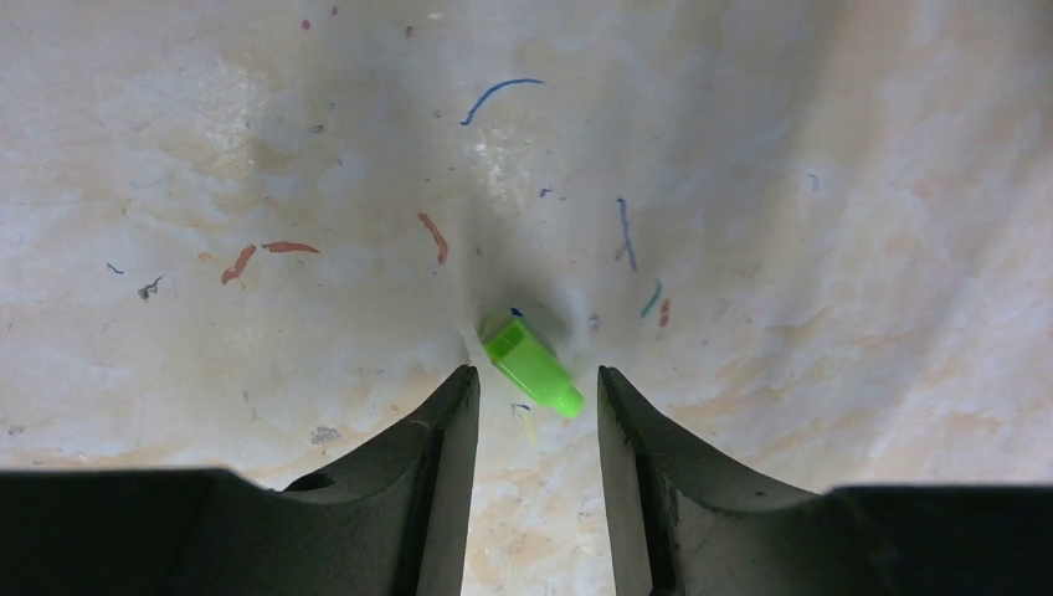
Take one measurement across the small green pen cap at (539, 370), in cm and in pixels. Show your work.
Actual size ≈ 1.3 cm
Edge pixels: (520, 388), (554, 358)
Apparent size = √((554 − 520)² + (388 − 358)²) = 45 px
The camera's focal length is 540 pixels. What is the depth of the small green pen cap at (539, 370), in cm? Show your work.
Depth = focal length × actual size ÷ apparent size = 540 × 1.3 ÷ 45 = 15.6 cm
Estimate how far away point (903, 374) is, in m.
0.23
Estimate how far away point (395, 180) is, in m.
0.13
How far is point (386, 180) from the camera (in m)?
0.13
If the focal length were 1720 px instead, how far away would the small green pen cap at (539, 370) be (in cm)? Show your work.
Depth = focal length × actual size ÷ apparent size = 1720 × 1.3 ÷ 45 = 49.7 cm
